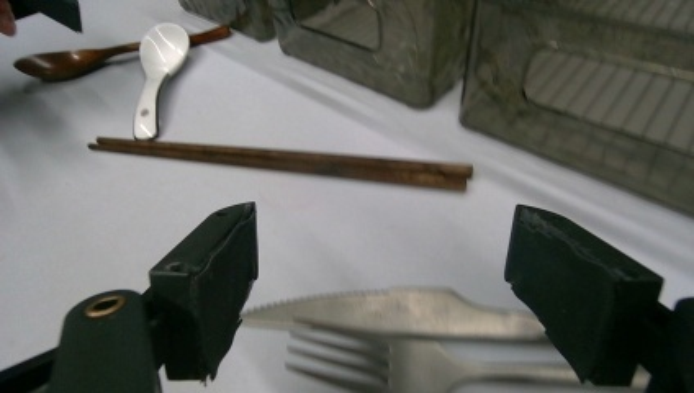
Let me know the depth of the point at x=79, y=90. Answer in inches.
11.9 inches
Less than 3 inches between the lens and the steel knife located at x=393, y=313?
no
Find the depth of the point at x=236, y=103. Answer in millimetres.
261 millimetres
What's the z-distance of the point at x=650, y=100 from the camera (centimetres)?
21.1 centimetres
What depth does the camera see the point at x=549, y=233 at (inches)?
3.2 inches
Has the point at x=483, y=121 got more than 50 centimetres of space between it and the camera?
no
